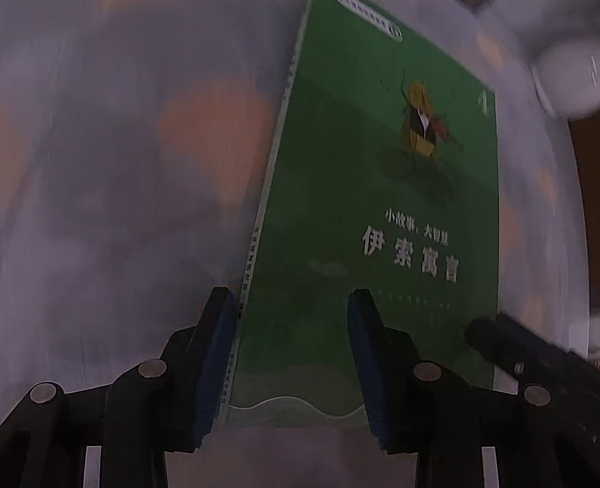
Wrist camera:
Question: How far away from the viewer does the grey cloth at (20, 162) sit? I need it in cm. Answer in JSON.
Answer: {"value_cm": 9.7}

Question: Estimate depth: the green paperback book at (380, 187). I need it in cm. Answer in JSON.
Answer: {"value_cm": 16.6}

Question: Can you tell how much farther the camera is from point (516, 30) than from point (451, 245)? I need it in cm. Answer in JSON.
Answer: {"value_cm": 20.6}

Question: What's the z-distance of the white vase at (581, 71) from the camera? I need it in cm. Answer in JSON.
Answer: {"value_cm": 31.9}

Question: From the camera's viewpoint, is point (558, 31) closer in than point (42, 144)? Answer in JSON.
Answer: {"value": false}

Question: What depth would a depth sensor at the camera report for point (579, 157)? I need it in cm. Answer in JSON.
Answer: {"value_cm": 44.2}

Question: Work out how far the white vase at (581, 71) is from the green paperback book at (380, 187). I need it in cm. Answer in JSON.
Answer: {"value_cm": 38.1}

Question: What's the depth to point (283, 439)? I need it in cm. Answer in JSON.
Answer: {"value_cm": 13.7}

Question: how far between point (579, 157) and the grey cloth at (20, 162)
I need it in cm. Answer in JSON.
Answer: {"value_cm": 63.1}

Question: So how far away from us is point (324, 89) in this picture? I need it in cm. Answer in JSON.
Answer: {"value_cm": 15.8}

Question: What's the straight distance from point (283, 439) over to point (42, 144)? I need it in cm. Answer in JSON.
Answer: {"value_cm": 14.1}

